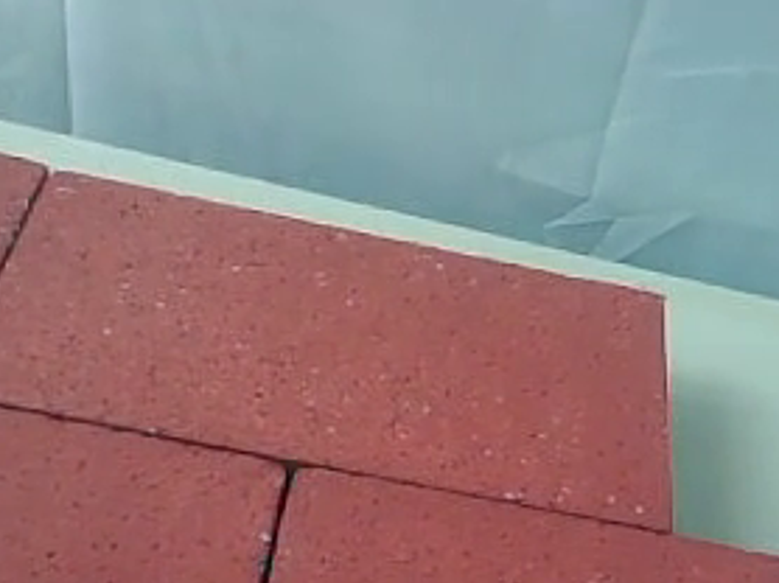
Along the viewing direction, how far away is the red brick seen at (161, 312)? approximately 477mm
